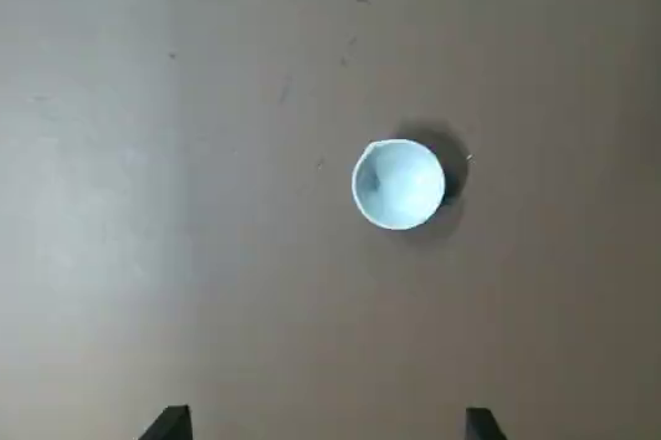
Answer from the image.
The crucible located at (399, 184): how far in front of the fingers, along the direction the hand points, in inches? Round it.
8 inches
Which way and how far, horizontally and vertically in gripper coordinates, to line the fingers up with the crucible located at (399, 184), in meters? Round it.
Right 0.04 meters, then up 0.08 meters
